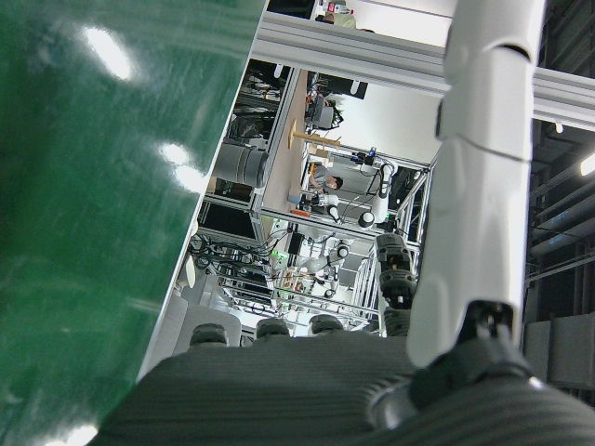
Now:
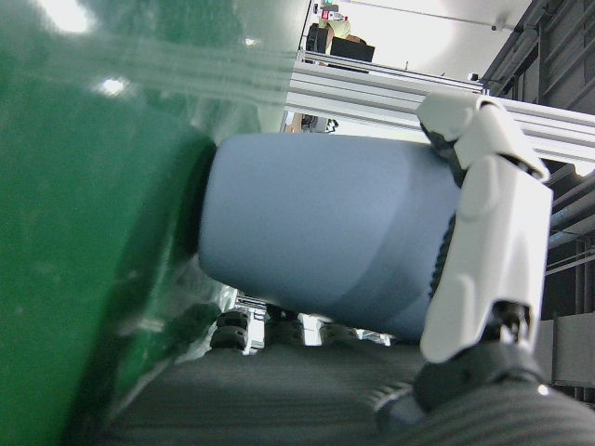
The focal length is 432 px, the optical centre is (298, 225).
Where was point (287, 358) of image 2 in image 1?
moved
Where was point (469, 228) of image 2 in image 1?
moved
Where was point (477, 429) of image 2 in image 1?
on the gripper
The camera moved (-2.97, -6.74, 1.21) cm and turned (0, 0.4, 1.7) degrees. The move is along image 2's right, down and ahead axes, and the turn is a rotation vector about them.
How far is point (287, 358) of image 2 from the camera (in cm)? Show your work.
In image 1: it moved, so can't triangulate
Depth ≈ 12.9 cm
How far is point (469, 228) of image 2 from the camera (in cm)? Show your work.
In image 1: it moved, so can't triangulate
Depth ≈ 14.6 cm
